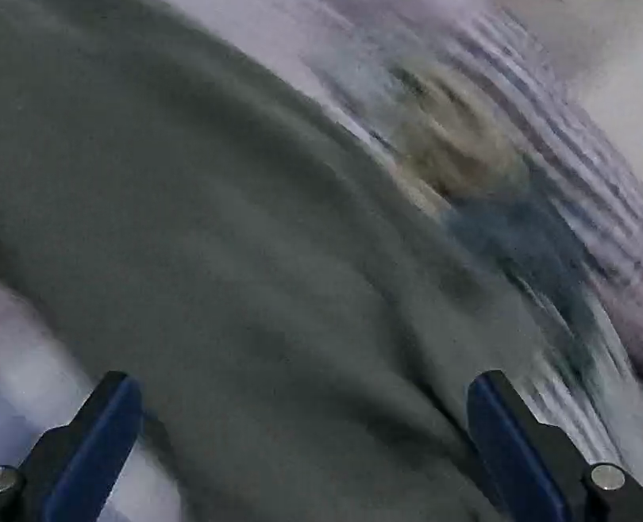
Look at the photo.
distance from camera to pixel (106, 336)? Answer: 0.162 m
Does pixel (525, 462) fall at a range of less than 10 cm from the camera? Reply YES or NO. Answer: YES
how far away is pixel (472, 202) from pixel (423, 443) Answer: 0.372 m
